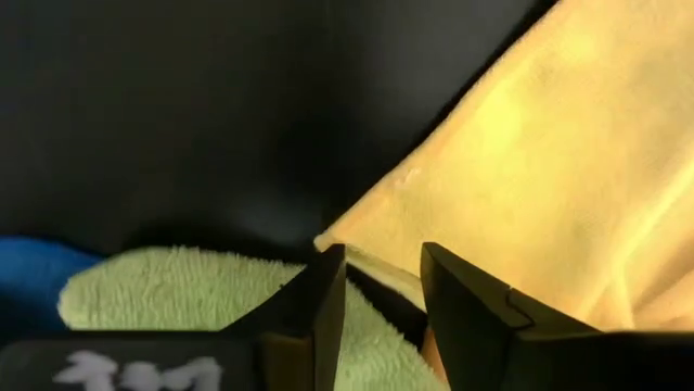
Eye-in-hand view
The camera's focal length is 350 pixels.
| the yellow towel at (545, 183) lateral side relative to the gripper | Right |
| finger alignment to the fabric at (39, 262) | Left 12.3 centimeters, down 1.1 centimeters |
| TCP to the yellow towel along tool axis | 3.1 centimeters |
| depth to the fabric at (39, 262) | 12.6 centimeters |
